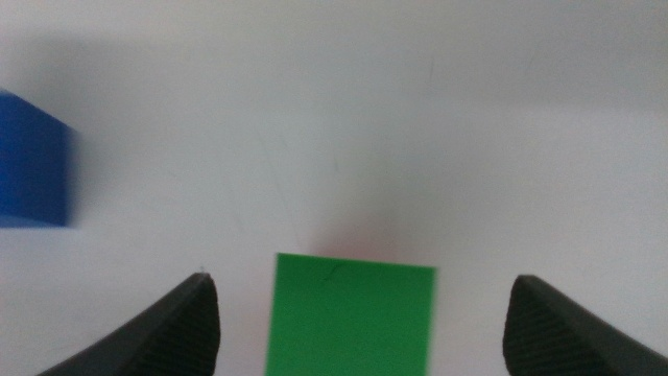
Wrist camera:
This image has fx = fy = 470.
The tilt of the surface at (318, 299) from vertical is 87°.
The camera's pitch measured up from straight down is 11°.
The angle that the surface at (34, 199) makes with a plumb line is 19°.
